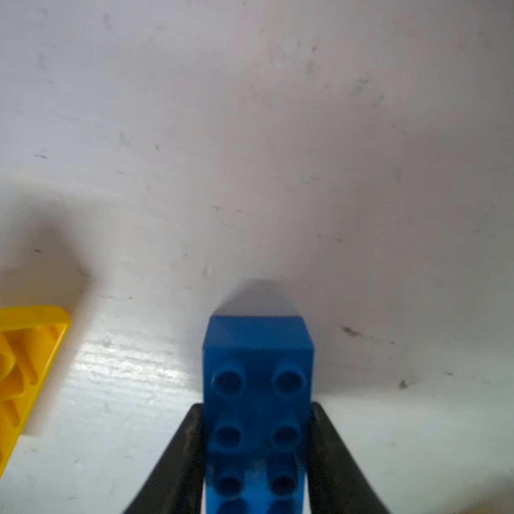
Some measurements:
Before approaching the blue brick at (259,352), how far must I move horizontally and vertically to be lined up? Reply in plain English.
0mm right and 30mm up.
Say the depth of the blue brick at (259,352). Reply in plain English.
Roughly 79mm from the viewpoint.
